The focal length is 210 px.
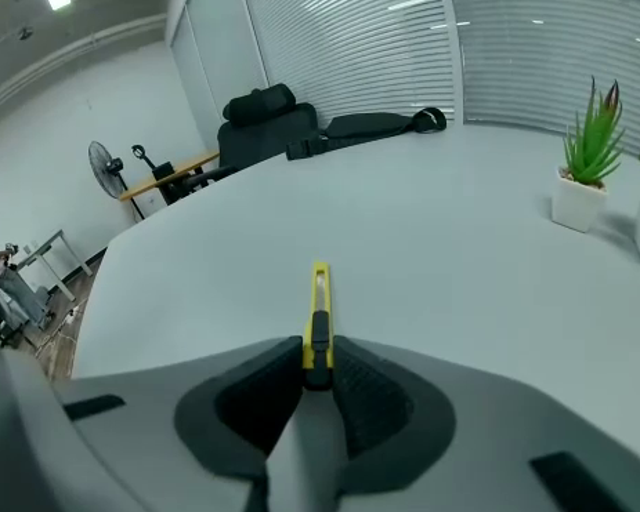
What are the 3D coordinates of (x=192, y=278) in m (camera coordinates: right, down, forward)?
(-0.139, 0.026, 0.207)

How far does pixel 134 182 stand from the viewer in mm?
2292

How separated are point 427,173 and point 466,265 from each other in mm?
200

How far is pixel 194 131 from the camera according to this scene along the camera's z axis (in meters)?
2.495

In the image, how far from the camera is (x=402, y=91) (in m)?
0.599

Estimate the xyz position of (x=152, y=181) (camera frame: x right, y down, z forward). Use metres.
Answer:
(-1.221, -0.520, 1.211)

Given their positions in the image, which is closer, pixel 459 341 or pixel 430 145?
pixel 459 341

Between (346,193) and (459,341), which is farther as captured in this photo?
(346,193)

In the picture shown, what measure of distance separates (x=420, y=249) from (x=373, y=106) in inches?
32.72

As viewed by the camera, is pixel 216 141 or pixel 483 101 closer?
pixel 483 101

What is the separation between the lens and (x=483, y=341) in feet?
0.317

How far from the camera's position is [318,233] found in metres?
0.219

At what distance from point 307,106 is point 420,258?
1062 mm

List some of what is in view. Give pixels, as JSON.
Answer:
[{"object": "yellow utility knife", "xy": [320, 316]}]

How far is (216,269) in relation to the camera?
210 millimetres

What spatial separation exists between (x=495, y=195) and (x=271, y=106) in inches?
42.41

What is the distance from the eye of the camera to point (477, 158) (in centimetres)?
29.1

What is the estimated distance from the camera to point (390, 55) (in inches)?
21.01
